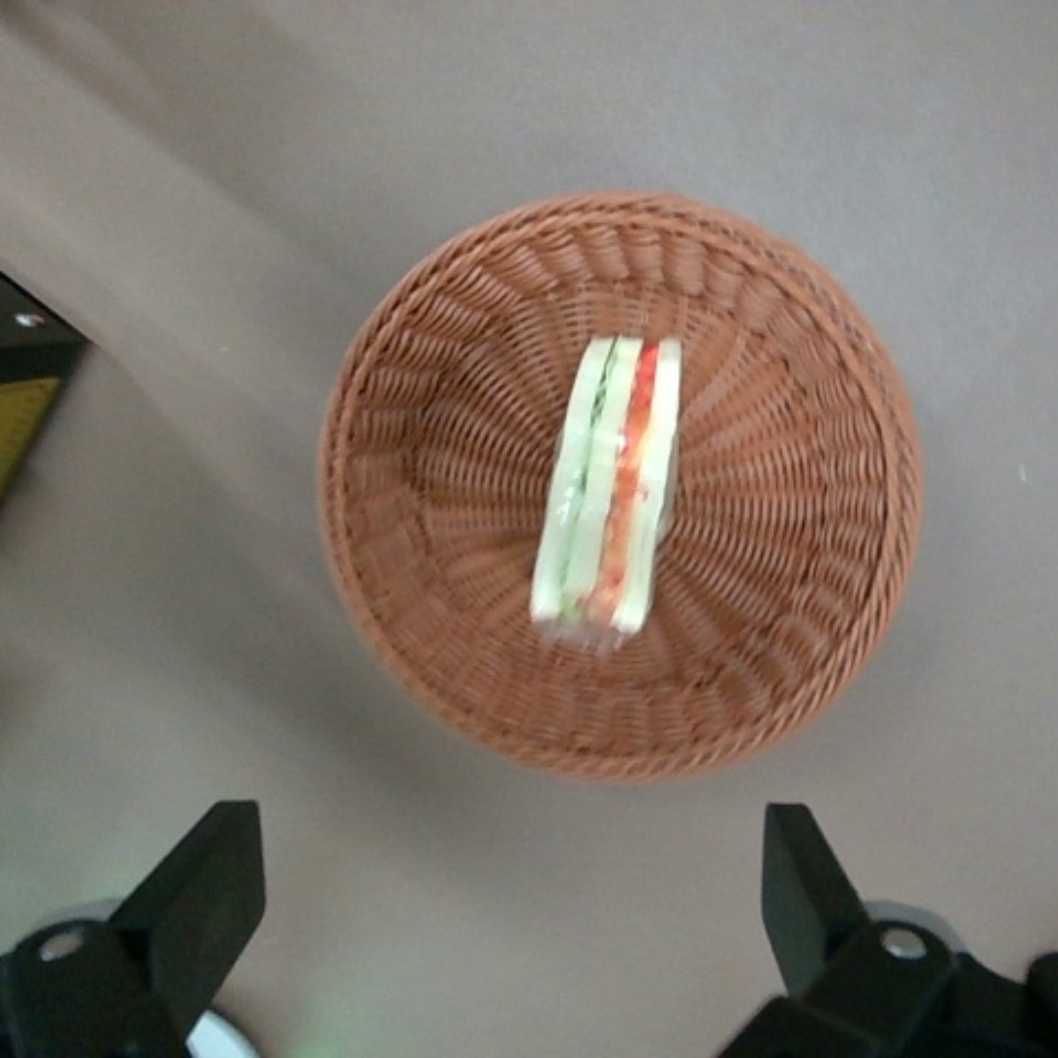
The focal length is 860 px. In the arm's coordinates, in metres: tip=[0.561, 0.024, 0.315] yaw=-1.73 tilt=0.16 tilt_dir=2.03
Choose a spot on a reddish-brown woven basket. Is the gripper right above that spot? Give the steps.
Reddish-brown woven basket: at (785, 552)
Spot straight below the gripper: (612, 544)
Offset right in the picture ≈ 0.083 m
Offset up in the picture ≈ -0.030 m
Picture right, in the arm's axes = (cos(yaw), sin(yaw)) = (cos(-1.73), sin(-1.73)) = (-0.159, -0.987)
Picture up, in the arm's axes = (-sin(yaw), cos(yaw)) = (0.987, -0.159)
Move = offset right · picture right + offset up · picture up = 0.083 · (-0.159, -0.987) + (-0.030) · (0.987, -0.159) = (-0.043, -0.077) m
Target = tip + move = (0.561, 0.024) + (-0.043, -0.077) = (0.518, -0.053) m
Length of the move = √((-0.043)² + (-0.077)²) = 0.088 m
Lined up (within 0.02 m)? 0.088 ≥ 0.02, so no
